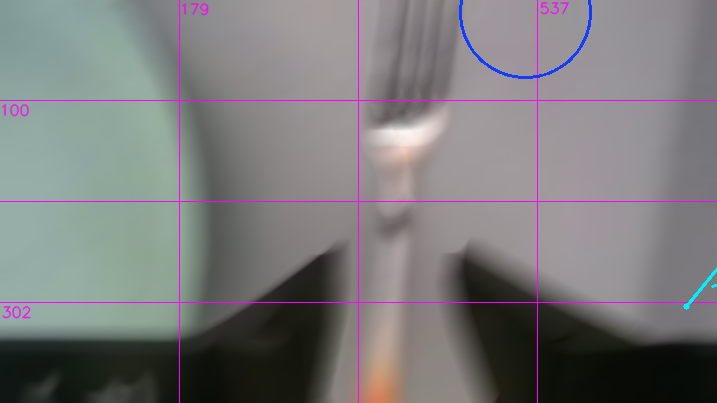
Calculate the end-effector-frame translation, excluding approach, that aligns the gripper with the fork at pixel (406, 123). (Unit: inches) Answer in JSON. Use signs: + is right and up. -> {"right_in": 0.3, "up_in": 1.3}
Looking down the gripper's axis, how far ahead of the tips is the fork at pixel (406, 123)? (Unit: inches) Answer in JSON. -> {"estimate_in": 2.4}
